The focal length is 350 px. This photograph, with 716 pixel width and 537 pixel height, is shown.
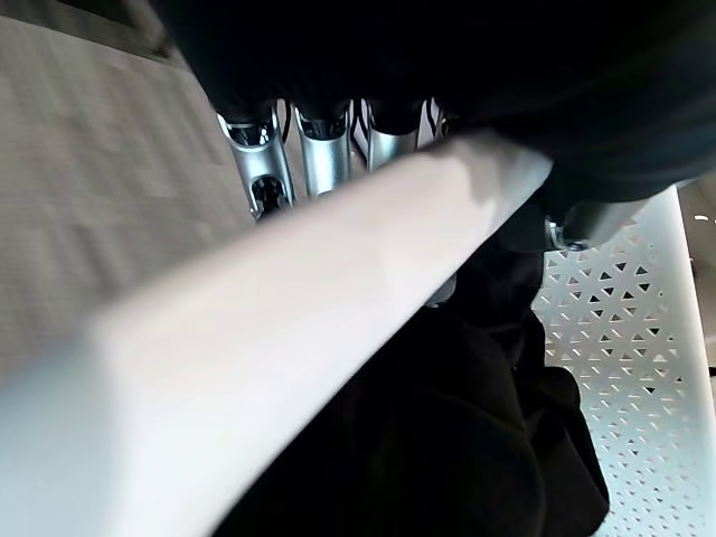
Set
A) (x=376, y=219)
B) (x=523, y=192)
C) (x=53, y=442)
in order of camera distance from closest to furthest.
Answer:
(x=53, y=442)
(x=376, y=219)
(x=523, y=192)

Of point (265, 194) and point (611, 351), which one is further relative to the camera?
point (611, 351)

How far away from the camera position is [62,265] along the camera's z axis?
0.69m

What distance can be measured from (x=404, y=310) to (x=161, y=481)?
1.68 inches

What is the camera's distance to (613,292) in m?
0.20

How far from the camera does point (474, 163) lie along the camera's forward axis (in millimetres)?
73

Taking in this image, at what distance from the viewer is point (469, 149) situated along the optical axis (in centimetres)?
7.3

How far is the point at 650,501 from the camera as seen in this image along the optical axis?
0.24m

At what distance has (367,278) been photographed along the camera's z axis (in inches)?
2.32

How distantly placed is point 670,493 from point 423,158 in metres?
0.30

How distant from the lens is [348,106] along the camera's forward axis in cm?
8.5

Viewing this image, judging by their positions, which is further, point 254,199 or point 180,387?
point 254,199

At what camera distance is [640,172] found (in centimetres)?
7.0

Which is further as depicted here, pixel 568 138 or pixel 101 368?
pixel 568 138

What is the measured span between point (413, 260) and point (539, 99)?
0.109 ft

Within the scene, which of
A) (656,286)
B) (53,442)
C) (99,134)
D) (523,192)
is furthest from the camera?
(99,134)

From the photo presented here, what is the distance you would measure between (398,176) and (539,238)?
57 mm

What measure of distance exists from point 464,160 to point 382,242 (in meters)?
0.03

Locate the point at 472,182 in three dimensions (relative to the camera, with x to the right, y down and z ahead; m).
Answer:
(0.022, -0.022, 0.072)

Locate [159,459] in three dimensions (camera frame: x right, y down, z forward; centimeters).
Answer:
(-2.5, 2.1, 4.2)

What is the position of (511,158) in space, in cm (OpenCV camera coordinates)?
(3.2, -2.9, 7.7)

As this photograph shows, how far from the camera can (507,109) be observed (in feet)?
0.20

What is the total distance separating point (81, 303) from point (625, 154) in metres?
0.86
